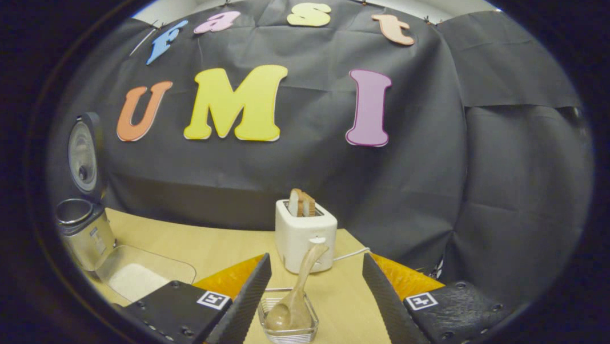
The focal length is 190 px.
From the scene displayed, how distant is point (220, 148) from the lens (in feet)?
1.883

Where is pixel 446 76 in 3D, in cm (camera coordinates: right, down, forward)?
(60.2, -49.9, 54.6)

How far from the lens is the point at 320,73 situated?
1.909 feet

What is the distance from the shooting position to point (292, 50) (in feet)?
1.871

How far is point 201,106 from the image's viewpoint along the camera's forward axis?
0.555m

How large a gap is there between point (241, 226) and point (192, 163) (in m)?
0.301

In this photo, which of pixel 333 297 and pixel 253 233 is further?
pixel 253 233

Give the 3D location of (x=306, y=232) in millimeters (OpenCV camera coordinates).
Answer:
(2, 141, 372)

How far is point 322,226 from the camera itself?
0.378 m

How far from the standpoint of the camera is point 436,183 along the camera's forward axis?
593 mm

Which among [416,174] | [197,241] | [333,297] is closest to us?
[333,297]

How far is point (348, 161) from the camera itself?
0.620 m

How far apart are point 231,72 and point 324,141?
17.85 inches

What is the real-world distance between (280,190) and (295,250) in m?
0.269

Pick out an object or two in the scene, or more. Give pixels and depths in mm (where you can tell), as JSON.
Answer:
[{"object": "chopstick holder", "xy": [291, 338]}, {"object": "wooden spoon", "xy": [299, 292]}, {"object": "white toaster", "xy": [304, 234], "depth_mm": 372}]

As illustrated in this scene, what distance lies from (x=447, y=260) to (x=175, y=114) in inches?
50.94

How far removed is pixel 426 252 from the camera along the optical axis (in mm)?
611

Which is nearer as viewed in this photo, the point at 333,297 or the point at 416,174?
the point at 333,297
